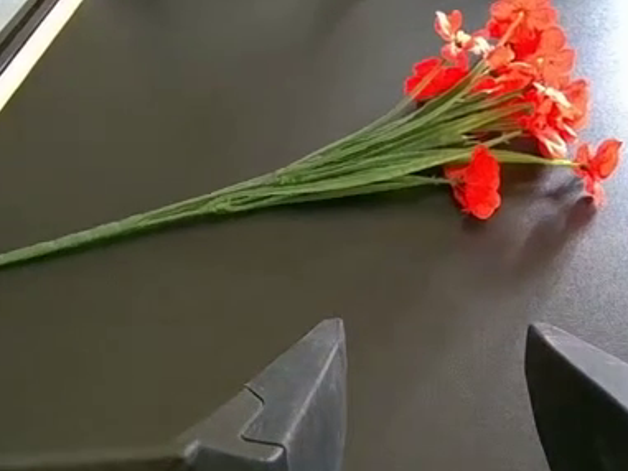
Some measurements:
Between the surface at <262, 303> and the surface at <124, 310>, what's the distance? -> A string stretched from the surface at <262, 303> to the surface at <124, 310> would measure 56 mm.
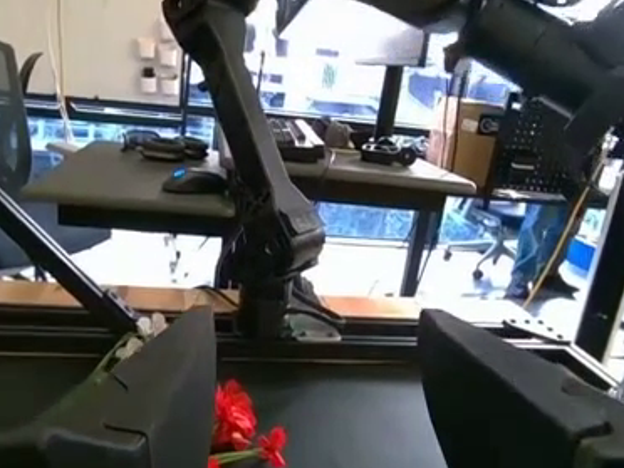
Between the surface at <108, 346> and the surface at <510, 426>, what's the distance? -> A string stretched from the surface at <108, 346> to the surface at <510, 426> would measure 527 mm.
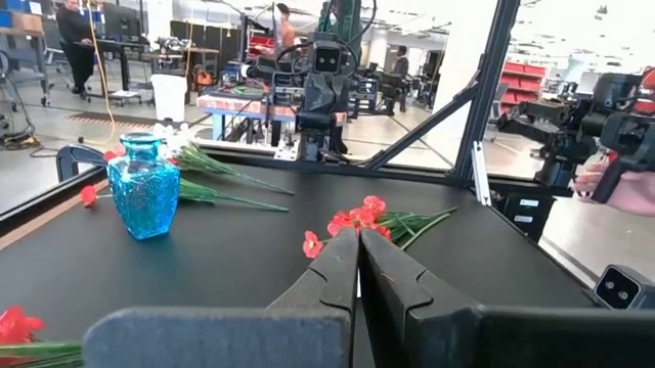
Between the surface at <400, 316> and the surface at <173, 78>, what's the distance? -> A string stretched from the surface at <400, 316> to the surface at <173, 78> would measure 5069 mm.
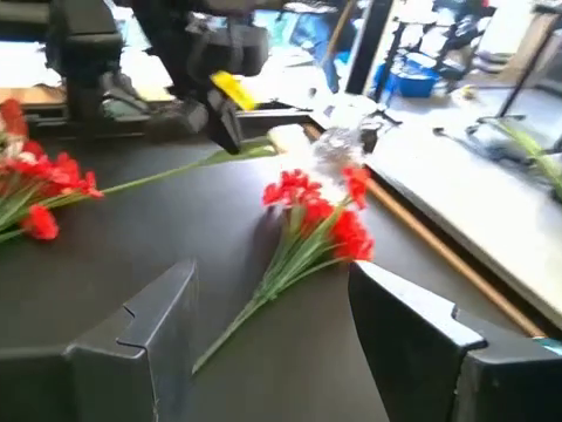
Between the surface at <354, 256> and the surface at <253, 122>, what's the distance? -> A string stretched from the surface at <354, 256> to the surface at <253, 122> would measure 327 mm.
